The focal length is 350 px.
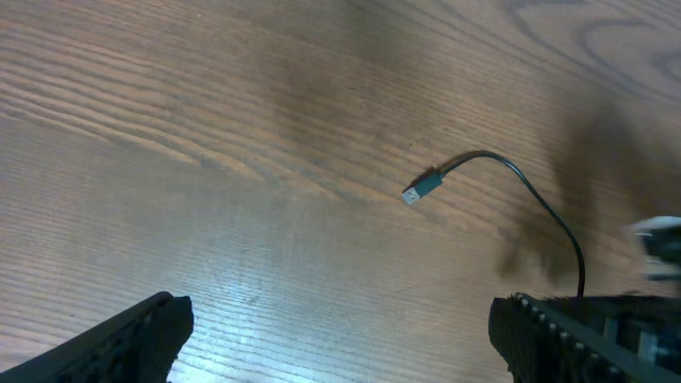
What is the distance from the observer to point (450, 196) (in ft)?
1.15

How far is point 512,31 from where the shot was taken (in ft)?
1.22

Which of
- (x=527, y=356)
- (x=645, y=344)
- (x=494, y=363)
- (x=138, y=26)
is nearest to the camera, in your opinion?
(x=527, y=356)

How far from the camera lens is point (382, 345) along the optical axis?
33.2 cm

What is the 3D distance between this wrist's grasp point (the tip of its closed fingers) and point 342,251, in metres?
0.24

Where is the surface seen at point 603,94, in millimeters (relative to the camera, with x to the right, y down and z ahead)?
(295, -111, 387)

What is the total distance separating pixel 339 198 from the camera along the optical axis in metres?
0.33

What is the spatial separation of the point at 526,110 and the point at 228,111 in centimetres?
30.8

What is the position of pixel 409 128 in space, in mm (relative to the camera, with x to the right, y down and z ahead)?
(66, -64, 347)

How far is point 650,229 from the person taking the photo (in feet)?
0.77

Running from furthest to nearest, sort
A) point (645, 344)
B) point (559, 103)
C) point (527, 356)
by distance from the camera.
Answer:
point (559, 103)
point (645, 344)
point (527, 356)

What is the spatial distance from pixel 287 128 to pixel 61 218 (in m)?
0.21

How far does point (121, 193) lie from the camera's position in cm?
30.2

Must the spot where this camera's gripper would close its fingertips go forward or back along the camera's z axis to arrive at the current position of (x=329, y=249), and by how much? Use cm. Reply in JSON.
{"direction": "forward", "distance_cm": 23.3}

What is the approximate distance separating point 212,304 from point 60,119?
209 millimetres

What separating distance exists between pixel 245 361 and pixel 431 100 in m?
0.31

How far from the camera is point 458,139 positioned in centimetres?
35.5

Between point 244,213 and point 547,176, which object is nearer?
point 244,213

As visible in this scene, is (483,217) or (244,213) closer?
(244,213)

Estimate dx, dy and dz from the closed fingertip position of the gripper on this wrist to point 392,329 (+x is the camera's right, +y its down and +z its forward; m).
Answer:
(0.048, 0.099, 0.239)

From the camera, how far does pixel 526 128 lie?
369mm

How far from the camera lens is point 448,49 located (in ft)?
1.18

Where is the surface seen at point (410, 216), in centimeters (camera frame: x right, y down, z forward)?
(6.6, 2.4, 34.3)

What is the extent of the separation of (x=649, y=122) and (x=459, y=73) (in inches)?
9.43

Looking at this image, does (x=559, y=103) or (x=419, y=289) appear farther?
(x=559, y=103)

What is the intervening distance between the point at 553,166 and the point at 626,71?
0.15 meters

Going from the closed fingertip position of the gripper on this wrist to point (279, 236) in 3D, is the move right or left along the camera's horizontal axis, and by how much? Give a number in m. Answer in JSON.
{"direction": "left", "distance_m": 0.059}
